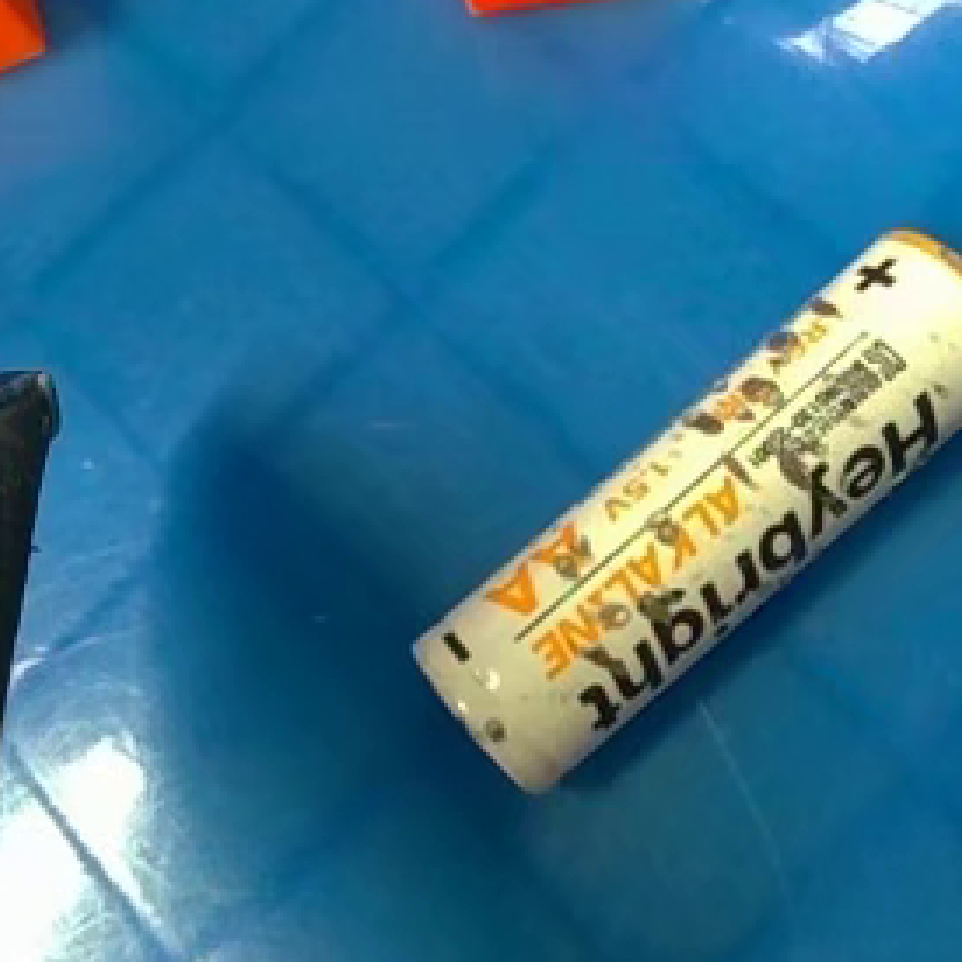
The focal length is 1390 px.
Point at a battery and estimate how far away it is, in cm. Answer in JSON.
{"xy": [911, 341], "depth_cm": 9.9}
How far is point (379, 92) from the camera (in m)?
0.123
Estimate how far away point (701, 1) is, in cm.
12.0
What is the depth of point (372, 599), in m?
0.109
